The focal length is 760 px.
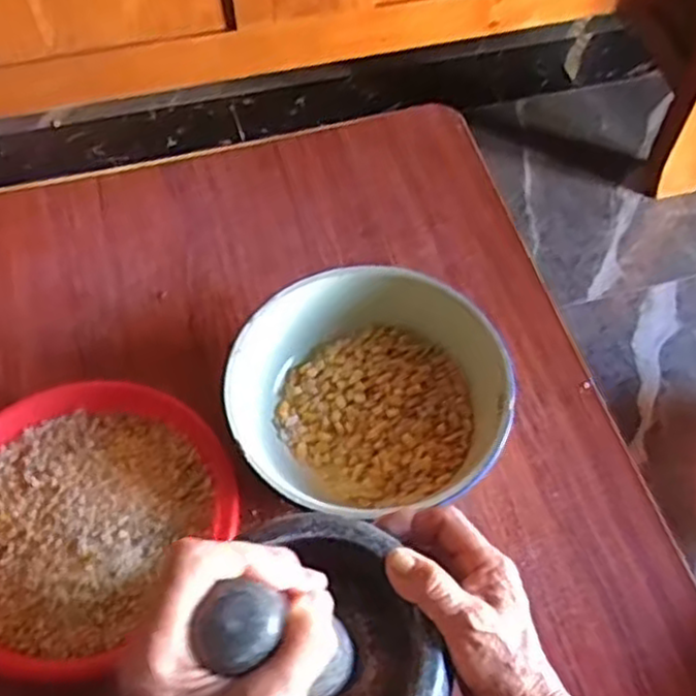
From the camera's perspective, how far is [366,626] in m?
0.45

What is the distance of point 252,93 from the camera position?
1581mm

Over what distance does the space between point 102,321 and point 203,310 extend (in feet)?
0.28

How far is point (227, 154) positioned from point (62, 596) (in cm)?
42.2

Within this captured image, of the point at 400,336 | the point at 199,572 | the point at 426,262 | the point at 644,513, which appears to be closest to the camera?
the point at 199,572

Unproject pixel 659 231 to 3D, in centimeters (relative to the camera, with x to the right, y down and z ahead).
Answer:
(65.5, -24.4, 159.0)

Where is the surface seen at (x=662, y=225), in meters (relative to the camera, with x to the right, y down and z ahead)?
(0.665, -0.258, 1.599)

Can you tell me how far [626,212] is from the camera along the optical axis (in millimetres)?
1544

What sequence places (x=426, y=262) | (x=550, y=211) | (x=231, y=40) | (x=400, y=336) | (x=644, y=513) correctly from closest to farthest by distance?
(x=644, y=513)
(x=400, y=336)
(x=426, y=262)
(x=231, y=40)
(x=550, y=211)

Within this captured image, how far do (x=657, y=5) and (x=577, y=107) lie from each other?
0.932ft

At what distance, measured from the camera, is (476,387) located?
562mm

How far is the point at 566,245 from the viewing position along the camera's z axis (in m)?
1.51

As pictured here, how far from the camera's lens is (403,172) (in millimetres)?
720

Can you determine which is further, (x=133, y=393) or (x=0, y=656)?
(x=133, y=393)

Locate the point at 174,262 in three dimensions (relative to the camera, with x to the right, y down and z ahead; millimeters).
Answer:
(-149, -73, 660)

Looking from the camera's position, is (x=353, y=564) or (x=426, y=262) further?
(x=426, y=262)

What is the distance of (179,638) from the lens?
280 millimetres

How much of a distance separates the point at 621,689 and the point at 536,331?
279 mm

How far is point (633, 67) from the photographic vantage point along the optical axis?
1.79m

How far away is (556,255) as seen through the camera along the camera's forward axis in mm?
1490

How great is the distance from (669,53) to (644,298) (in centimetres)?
51.5

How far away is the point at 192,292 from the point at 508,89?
132.8 centimetres

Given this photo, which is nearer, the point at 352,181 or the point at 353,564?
the point at 353,564
